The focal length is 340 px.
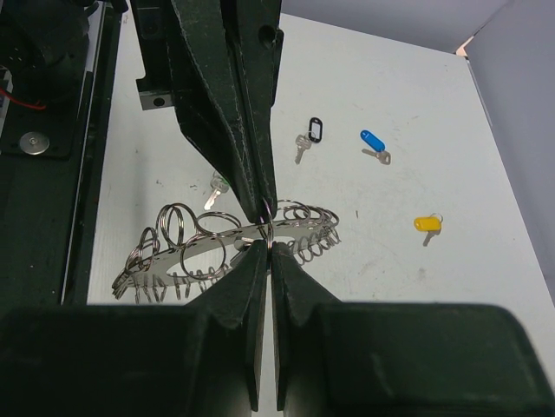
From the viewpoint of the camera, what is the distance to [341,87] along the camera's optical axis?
60.1 centimetres

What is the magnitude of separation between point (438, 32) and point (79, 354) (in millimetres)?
910

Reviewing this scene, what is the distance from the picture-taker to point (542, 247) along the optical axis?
59.6 cm

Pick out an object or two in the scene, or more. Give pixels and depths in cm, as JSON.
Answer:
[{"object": "black-tagged key", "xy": [311, 134], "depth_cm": 53.2}, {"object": "green key", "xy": [215, 188], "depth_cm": 44.9}]

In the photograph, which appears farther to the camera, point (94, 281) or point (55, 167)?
point (55, 167)

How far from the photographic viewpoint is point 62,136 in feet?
1.319

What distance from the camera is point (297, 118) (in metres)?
0.540

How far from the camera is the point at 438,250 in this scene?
52.9cm

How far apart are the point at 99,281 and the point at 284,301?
0.346 metres

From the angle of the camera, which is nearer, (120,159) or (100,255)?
(100,255)

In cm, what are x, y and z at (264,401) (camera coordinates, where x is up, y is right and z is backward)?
(-21.2, -1.3, -37.0)

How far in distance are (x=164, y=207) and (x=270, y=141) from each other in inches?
10.86

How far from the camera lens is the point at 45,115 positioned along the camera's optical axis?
0.405 metres

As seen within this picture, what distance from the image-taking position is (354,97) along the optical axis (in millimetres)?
600

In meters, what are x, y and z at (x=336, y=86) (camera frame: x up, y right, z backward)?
(0.211, 0.107, -0.597)

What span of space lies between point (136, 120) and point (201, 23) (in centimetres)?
35.6

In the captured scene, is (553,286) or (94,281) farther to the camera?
(553,286)

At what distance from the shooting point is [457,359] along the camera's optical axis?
3.0cm
